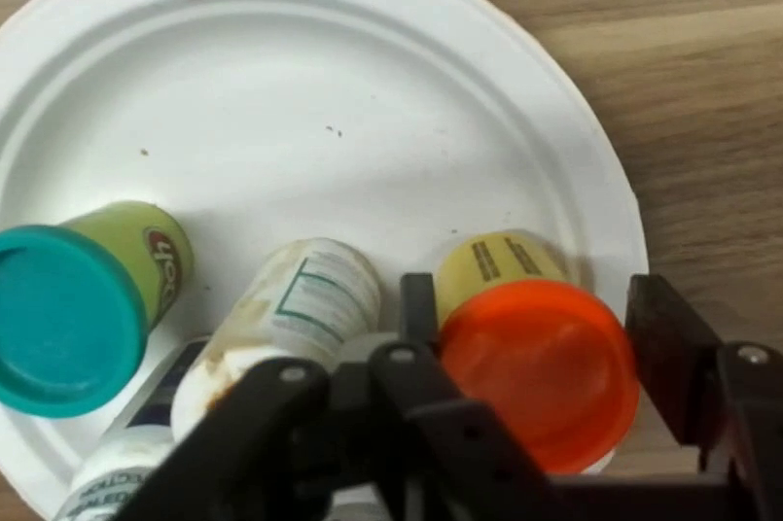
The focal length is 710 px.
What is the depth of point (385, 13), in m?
0.185
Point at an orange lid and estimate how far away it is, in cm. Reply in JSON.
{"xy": [538, 372], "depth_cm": 16.0}
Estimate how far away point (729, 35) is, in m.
0.201
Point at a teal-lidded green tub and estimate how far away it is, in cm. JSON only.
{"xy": [44, 321], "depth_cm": 18.2}
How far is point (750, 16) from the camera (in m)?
0.199
